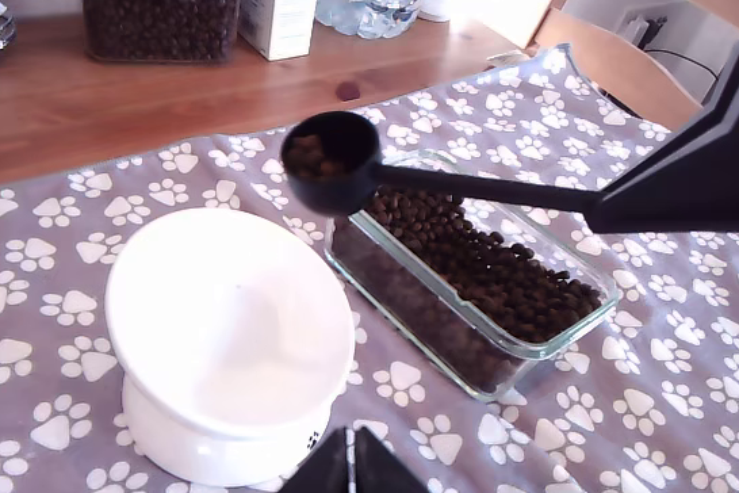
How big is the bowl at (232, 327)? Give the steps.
Physical span ≈ 15.0 cm
Opposite edges: (208, 208), (259, 481)
Apparent span = sqrt((259 - 208)^2 + (481 - 208)^2) = 278 px
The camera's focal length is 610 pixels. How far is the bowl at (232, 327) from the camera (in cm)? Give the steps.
Distance from the camera = focal length * physical span / apparent span = 610 * 15.0 / 278 = 32.9 cm
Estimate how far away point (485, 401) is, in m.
0.386
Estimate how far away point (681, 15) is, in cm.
139.4
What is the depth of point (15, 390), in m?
0.339
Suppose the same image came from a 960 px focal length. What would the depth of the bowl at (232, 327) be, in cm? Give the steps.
Distance from the camera = focal length * physical span / apparent span = 960 * 15.0 / 278 = 51.8 cm
